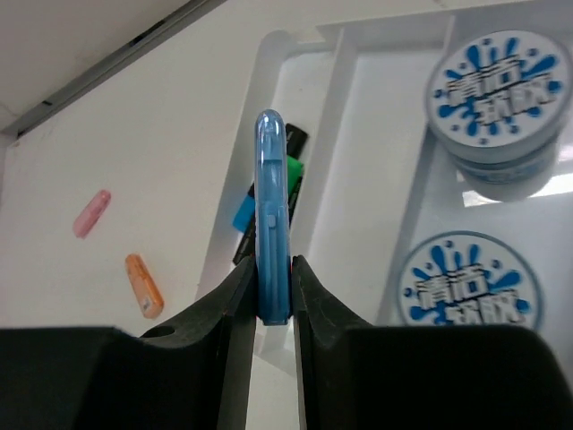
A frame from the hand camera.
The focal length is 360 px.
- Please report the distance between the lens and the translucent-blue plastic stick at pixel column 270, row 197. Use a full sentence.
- From the viewpoint of this photo, the translucent-blue plastic stick at pixel column 270, row 197 is 129 mm away.
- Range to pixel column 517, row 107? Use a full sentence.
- The depth at pixel column 517, row 107 is 161 mm.
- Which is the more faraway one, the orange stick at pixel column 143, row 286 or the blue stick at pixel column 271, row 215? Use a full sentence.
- Of the pair the orange stick at pixel column 143, row 286 and the blue stick at pixel column 271, row 215, the one farther out is the orange stick.
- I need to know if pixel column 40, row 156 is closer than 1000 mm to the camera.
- Yes
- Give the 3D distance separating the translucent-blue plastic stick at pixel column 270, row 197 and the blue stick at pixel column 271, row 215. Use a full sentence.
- Measured point to point, the translucent-blue plastic stick at pixel column 270, row 197 and the blue stick at pixel column 271, row 215 are 7 mm apart.
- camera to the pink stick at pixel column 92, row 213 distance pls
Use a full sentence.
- From the viewpoint of this photo, the pink stick at pixel column 92, row 213 is 480 mm away.
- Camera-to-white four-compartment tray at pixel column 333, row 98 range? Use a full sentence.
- Seen from the camera, the white four-compartment tray at pixel column 333, row 98 lies at a depth of 275 mm.
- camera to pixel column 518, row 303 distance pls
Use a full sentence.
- Pixel column 518, row 303 lies at roughly 151 mm from the camera.
